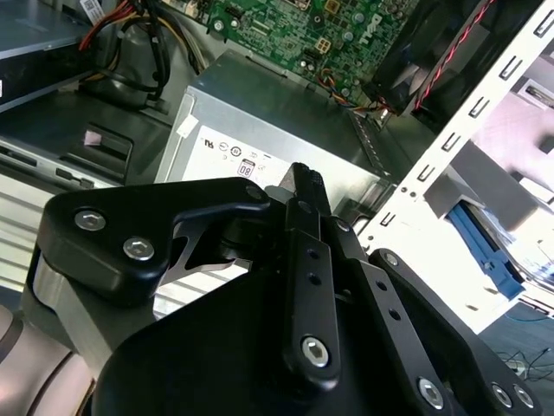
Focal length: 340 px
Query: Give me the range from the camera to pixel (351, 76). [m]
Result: 0.319 m
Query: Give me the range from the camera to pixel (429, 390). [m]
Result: 0.063 m
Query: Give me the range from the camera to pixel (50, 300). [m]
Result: 0.078 m
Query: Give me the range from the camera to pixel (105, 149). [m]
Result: 0.221 m
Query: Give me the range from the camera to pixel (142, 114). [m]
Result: 0.353 m
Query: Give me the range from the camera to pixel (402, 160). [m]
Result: 0.243 m
